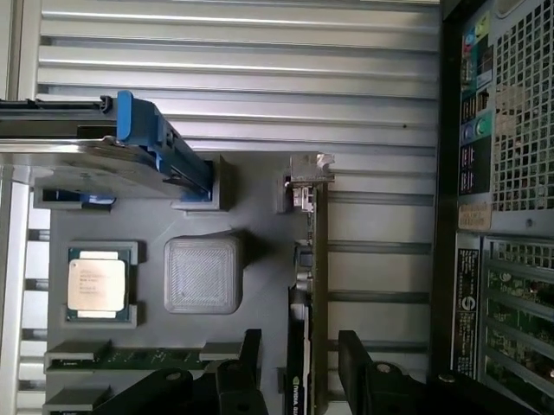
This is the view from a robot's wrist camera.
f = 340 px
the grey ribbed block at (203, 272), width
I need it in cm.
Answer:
2.9
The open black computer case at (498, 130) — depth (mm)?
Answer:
210
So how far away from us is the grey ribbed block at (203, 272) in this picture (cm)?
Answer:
12.4
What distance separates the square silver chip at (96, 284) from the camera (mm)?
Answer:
246
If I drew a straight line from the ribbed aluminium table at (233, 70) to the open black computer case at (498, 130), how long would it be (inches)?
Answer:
7.7
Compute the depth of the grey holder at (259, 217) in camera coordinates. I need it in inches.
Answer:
10.4
